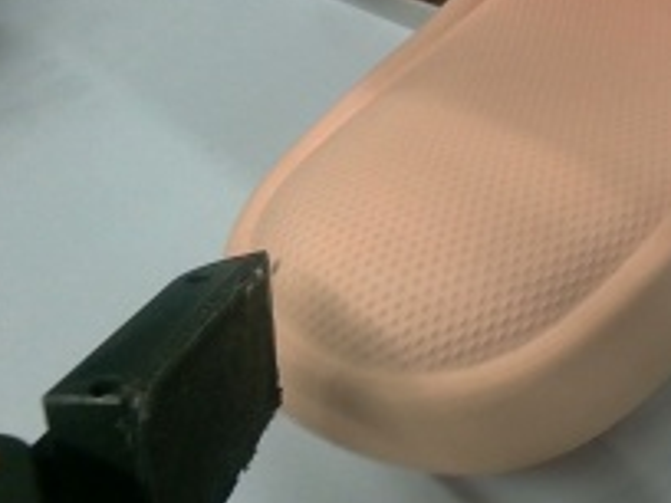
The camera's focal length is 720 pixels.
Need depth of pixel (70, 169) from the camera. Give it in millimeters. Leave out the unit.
256
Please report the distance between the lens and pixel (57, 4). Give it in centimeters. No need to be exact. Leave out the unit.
34
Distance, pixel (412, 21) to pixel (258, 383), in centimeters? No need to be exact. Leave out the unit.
18
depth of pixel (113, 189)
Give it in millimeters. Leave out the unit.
241
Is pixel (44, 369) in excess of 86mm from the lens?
yes
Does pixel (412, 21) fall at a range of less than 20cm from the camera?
no
